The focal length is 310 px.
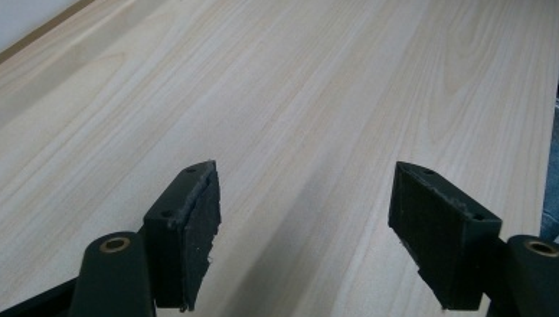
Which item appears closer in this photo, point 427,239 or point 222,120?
point 427,239

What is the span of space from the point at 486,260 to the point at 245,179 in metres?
0.102

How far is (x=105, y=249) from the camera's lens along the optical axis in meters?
0.065

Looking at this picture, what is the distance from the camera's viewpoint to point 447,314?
136 millimetres

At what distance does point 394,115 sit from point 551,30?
179 mm

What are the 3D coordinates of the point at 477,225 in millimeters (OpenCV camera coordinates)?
(42, 14, 66)

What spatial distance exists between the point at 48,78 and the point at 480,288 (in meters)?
0.194

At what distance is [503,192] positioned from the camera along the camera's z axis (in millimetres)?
171

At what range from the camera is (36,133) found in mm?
141

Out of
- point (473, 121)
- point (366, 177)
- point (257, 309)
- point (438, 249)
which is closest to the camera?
point (438, 249)

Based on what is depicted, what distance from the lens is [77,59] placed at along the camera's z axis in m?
0.161

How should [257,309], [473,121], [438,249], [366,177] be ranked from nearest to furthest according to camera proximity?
1. [438,249]
2. [257,309]
3. [366,177]
4. [473,121]

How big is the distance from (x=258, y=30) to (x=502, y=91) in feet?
0.541

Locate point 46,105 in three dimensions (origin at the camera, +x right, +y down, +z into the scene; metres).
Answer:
(-0.111, -0.025, 0.148)

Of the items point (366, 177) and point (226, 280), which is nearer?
point (226, 280)

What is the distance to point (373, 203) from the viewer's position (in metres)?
0.155

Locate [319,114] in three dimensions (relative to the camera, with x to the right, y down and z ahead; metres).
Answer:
(0.022, -0.024, 0.173)

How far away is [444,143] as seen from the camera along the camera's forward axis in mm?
180

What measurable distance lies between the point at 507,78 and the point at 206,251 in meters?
0.233

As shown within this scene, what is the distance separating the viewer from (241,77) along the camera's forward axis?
17.5 centimetres

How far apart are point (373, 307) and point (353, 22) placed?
0.176 meters

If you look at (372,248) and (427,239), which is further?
(372,248)

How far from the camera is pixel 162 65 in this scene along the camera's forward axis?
0.169 m
